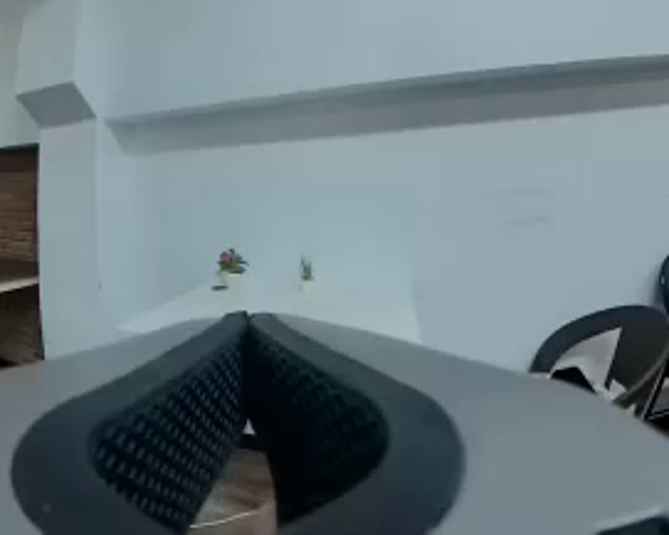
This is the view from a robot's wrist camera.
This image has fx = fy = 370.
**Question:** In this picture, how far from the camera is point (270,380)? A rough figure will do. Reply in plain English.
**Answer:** In this image, the depth of point (270,380) is roughly 0.11 metres.

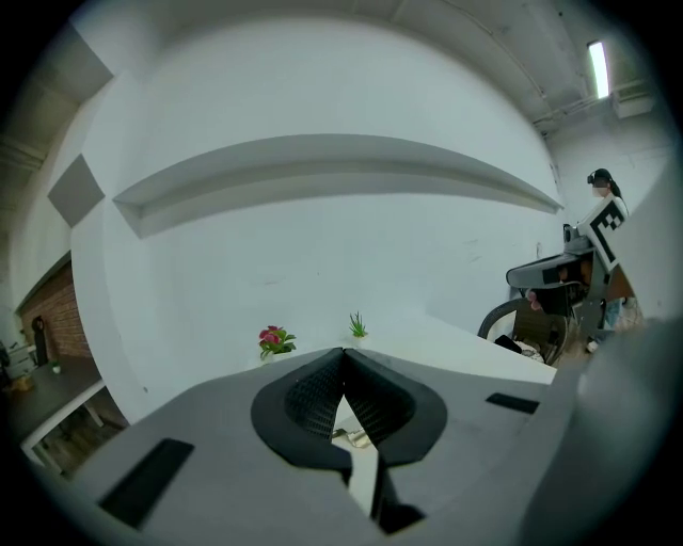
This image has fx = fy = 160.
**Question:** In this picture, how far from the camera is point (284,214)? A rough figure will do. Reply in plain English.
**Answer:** In this image, the depth of point (284,214) is roughly 0.59 metres.

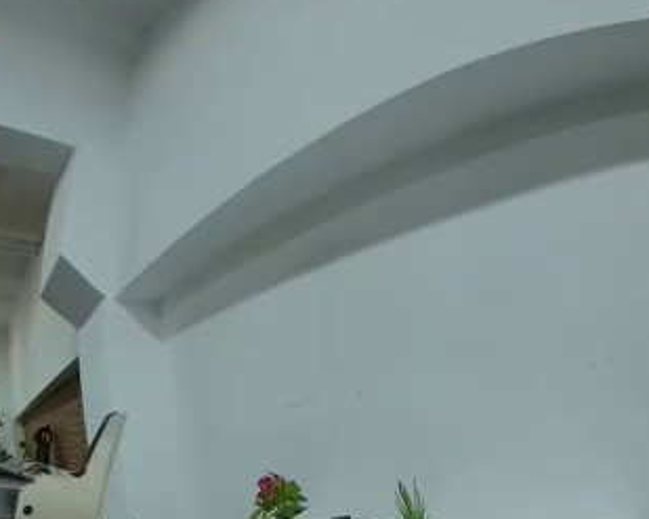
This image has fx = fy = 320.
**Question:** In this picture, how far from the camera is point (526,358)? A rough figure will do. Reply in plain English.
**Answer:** In this image, the depth of point (526,358) is roughly 0.45 metres.

